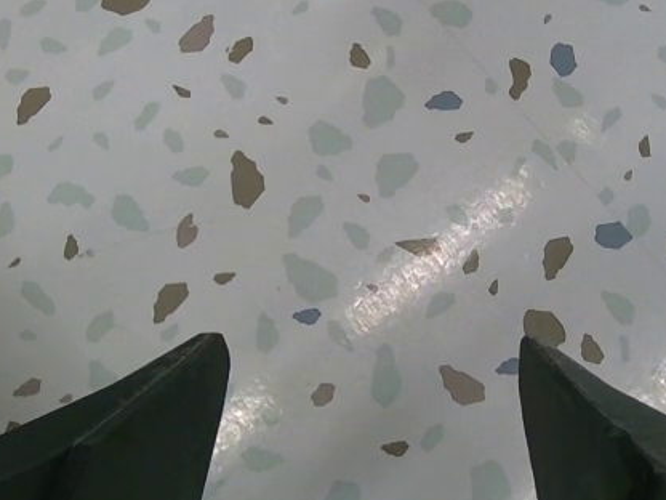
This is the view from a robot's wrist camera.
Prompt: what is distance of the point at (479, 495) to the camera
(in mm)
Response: Approx. 238 millimeters.

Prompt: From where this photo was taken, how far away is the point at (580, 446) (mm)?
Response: Approx. 96 millimeters.

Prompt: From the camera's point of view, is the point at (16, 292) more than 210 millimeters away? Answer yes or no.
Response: Yes.

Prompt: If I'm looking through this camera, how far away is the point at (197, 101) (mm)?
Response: Approx. 279 millimeters.

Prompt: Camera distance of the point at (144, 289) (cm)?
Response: Approx. 26.6 centimeters.

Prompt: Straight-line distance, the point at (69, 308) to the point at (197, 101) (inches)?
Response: Approx. 4.0 inches.

